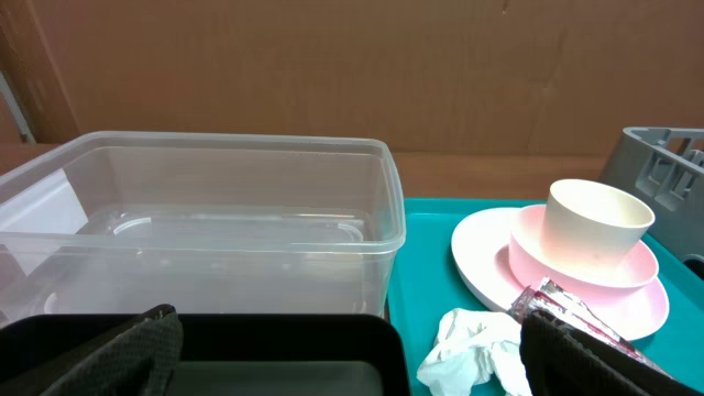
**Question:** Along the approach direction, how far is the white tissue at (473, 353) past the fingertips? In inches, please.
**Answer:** Roughly 3.5 in ahead of the tips.

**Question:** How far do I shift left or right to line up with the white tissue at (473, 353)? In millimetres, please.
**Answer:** It's 77 mm right.

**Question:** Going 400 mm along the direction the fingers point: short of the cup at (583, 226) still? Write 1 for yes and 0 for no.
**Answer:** 0

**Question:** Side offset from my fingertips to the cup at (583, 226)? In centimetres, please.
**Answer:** About 18.3 cm right.

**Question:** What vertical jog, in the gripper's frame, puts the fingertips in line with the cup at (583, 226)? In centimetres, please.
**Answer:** It's 7.1 cm down.

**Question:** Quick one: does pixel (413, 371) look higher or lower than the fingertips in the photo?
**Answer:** In the photo, pixel (413, 371) appears lower than the fingertips.

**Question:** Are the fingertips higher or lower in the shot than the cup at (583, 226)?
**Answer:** The fingertips are lower in the shot.

